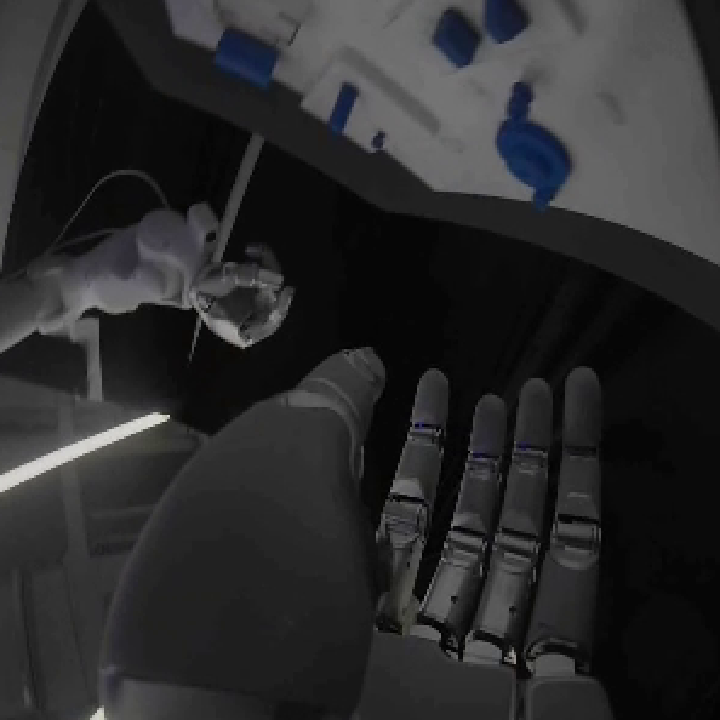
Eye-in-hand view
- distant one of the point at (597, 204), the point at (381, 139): The point at (381, 139)
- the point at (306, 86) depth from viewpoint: 36.2 cm
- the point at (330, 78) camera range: 28.6 cm
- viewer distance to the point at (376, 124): 34.5 cm
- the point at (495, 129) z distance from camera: 25.1 cm
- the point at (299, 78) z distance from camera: 34.9 cm
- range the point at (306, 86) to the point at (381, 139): 10.9 cm
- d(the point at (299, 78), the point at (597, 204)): 33.0 cm
